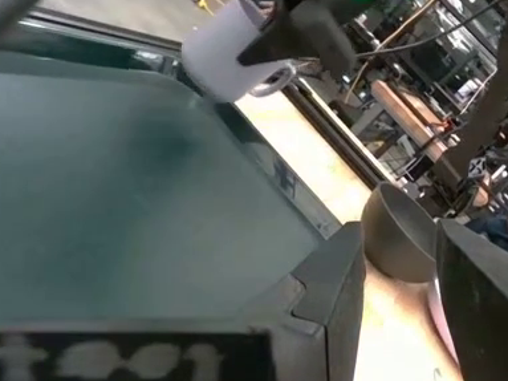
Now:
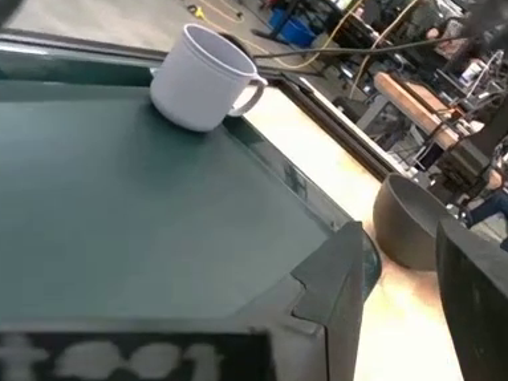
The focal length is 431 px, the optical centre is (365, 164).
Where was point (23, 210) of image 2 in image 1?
[12, 185]
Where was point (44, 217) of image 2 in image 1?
[33, 194]
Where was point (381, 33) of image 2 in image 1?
[382, 42]
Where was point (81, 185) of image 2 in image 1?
[73, 165]
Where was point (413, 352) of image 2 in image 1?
[389, 362]
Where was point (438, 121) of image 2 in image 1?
[431, 134]
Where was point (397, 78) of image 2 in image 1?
[394, 88]
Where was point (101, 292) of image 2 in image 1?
[84, 275]
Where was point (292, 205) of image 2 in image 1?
[282, 204]
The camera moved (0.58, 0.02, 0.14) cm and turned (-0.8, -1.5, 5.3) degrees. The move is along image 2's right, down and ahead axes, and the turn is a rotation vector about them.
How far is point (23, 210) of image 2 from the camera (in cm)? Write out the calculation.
Same point in image 1: (12, 185)
Lens distortion: too large to triangulate
Depth: about 26.3 cm
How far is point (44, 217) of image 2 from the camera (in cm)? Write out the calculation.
Same point in image 1: (33, 194)
Lens distortion: too large to triangulate
Depth: about 26.8 cm
